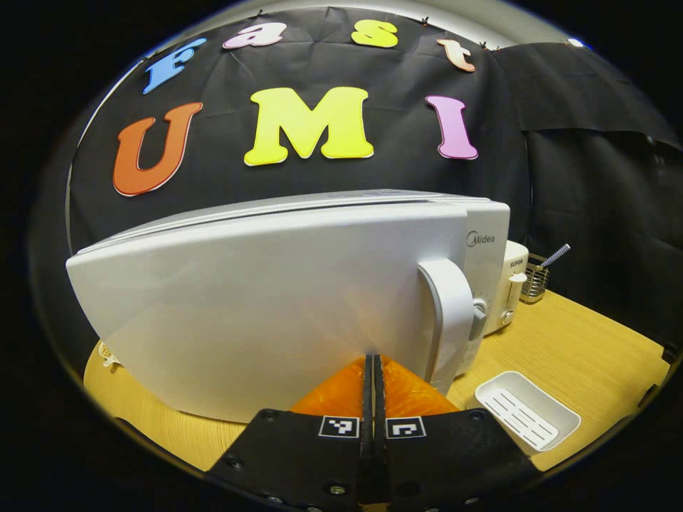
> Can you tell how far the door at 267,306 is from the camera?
11.2 centimetres
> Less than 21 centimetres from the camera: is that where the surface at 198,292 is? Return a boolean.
true
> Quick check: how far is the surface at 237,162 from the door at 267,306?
52.2 centimetres
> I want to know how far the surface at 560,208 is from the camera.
52.2 centimetres
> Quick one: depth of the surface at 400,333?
12.8 centimetres
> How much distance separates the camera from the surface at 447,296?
10.1 centimetres
